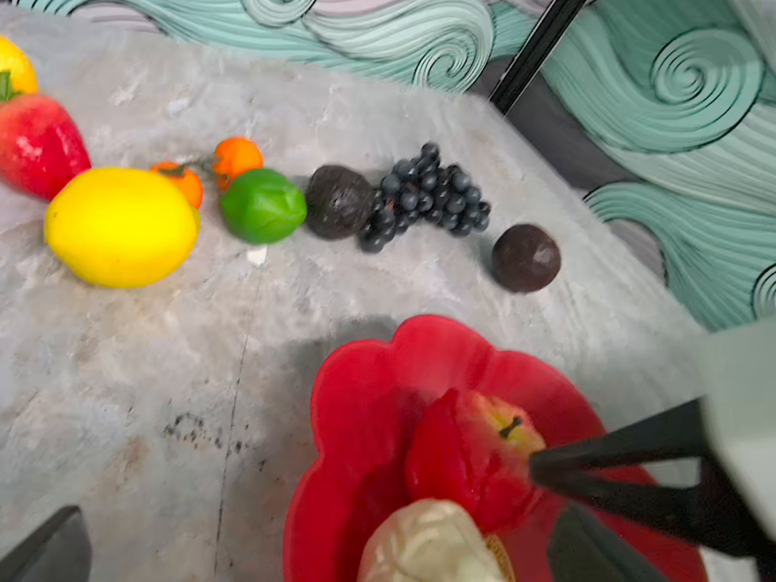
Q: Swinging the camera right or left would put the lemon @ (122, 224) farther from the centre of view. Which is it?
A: Right.
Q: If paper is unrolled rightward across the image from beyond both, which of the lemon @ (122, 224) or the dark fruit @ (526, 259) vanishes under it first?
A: The lemon.
